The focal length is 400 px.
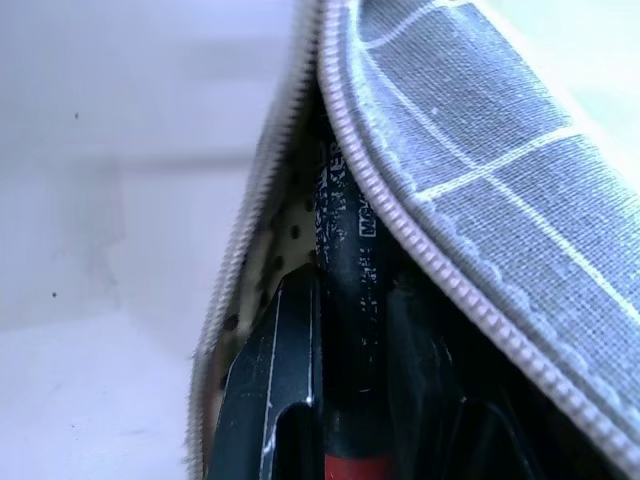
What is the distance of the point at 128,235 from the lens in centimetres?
12.4

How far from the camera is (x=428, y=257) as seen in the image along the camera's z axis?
0.06 m

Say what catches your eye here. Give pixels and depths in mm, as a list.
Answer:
- slim black marker (345, 220): 82 mm

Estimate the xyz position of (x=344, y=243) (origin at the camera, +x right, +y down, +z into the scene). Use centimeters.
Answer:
(0.6, 0.1, 8.2)

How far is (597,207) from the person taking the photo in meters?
0.07

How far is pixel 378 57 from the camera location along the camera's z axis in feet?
0.28

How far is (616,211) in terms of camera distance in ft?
0.25

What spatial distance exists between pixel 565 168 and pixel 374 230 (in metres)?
0.04

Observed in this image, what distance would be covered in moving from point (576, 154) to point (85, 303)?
135mm

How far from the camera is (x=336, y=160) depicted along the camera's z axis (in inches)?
3.20

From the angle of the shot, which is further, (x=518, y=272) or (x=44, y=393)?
(x=44, y=393)

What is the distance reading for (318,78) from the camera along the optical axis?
7.5 cm

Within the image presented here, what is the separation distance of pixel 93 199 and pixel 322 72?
0.09 m

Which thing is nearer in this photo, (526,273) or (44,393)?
(526,273)

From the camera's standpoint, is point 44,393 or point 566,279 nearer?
point 566,279

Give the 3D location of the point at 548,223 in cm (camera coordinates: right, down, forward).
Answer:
(4.2, -0.3, 7.1)

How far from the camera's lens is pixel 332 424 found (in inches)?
3.24
